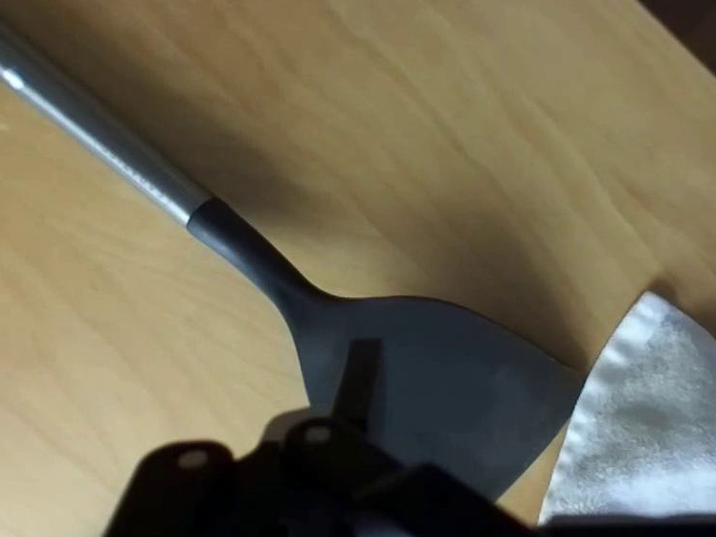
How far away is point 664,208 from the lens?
0.959 feet

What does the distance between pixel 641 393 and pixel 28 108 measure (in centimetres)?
29.3

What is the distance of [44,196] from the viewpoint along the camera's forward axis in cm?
33.2

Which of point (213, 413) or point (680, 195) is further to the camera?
point (213, 413)

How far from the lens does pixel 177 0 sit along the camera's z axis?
0.313m

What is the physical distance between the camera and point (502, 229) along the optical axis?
304 mm

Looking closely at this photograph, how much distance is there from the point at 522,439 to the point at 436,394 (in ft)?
0.158

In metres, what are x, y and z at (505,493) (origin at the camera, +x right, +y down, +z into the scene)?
(0.069, 0.104, 0.318)

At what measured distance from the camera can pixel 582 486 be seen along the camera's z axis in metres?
0.274

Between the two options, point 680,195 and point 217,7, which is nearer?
point 680,195

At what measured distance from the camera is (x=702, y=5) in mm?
961

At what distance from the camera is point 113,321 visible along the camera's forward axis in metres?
0.334

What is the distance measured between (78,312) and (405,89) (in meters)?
0.179

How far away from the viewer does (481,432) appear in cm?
30.4

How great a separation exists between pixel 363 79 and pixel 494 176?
7.0 cm

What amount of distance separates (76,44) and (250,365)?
6.23 inches

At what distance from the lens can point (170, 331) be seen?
331 millimetres

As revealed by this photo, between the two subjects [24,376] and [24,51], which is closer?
[24,51]

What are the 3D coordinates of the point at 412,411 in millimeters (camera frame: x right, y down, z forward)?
(23, 60, 295)

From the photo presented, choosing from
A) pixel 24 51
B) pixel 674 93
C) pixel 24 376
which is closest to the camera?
pixel 674 93

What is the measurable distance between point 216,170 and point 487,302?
0.133 m

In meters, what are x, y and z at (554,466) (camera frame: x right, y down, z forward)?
(0.090, 0.091, 0.314)

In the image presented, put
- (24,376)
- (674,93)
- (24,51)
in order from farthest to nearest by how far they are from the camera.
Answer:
(24,376), (24,51), (674,93)
